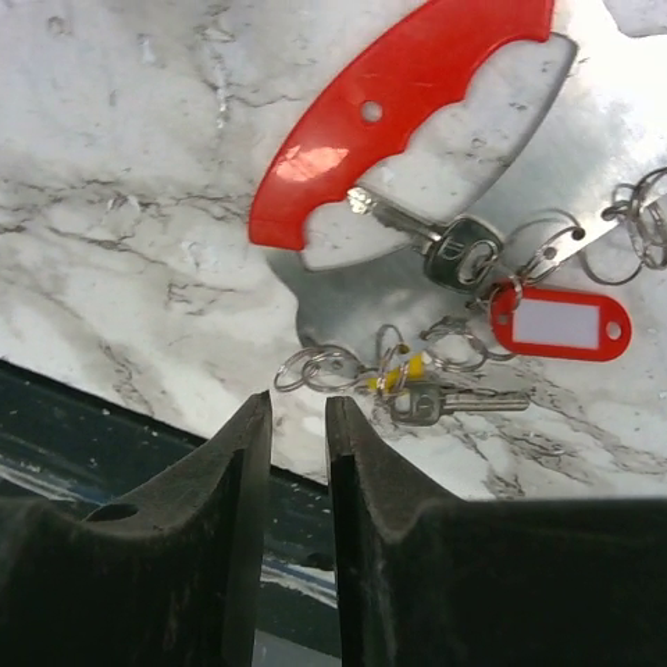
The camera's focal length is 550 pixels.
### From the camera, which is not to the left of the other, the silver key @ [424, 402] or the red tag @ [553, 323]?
The red tag

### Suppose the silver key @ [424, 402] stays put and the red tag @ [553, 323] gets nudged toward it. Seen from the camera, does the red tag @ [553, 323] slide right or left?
Left

